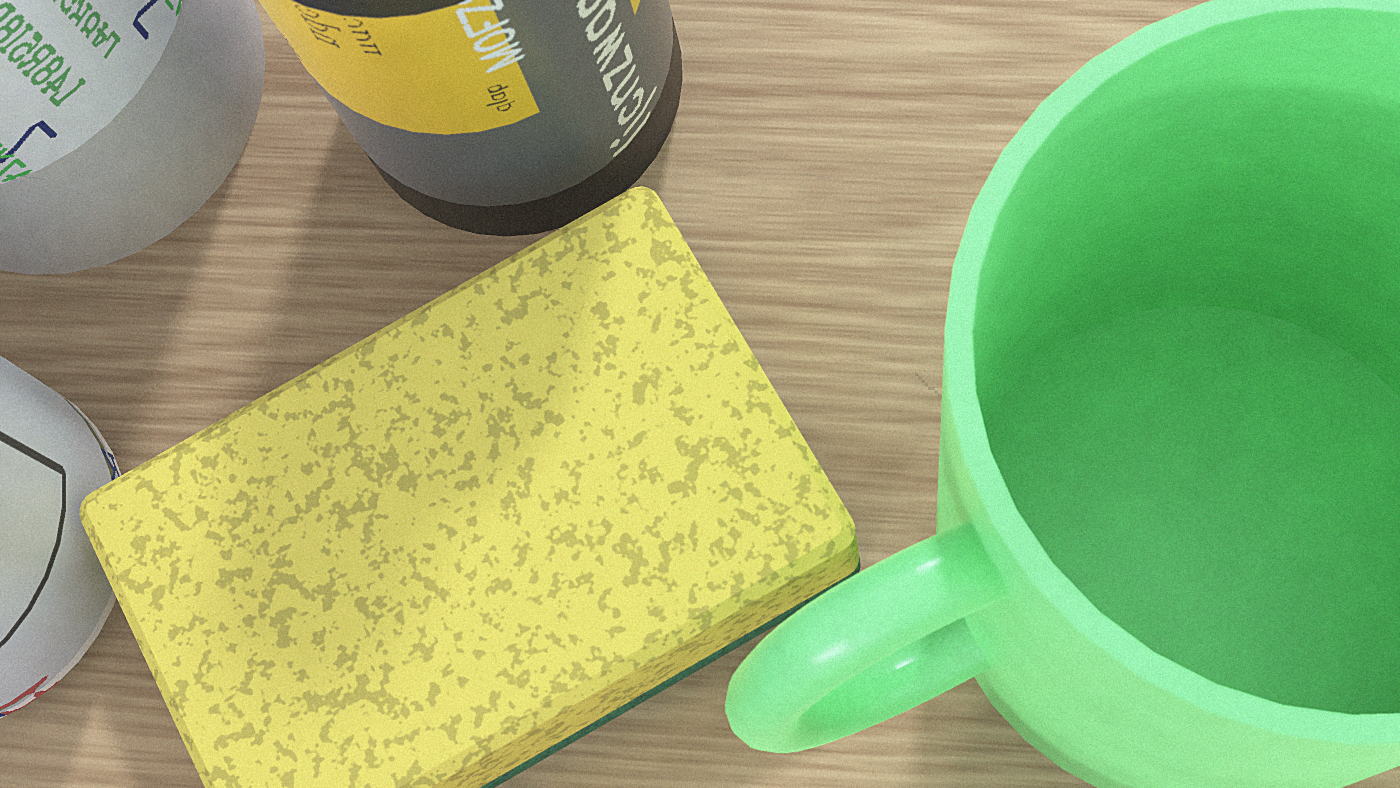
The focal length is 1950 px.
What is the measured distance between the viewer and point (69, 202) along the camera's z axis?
1.074 feet

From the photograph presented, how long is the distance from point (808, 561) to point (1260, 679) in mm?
76

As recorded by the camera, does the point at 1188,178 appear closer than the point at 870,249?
Yes

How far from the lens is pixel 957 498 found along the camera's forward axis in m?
0.235

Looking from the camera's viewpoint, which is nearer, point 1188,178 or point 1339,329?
point 1188,178

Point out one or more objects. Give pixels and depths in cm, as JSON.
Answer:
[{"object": "sponge", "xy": [475, 525], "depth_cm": 29.9}]

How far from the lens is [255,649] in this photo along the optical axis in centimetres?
29.8

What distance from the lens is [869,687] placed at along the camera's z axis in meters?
0.284

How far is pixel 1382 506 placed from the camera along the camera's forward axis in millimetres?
312

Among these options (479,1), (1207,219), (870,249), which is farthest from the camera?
(870,249)

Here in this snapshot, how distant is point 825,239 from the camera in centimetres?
33.9

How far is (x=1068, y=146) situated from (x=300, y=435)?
0.135m

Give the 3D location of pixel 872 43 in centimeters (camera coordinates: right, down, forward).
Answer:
(3.1, -6.3, 34.8)

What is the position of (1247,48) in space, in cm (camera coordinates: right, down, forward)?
(6.5, -4.1, 23.1)

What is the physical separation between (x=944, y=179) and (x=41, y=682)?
0.175 metres

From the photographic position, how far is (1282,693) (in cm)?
30.6

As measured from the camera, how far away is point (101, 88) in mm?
308

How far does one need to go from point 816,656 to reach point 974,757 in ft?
0.313
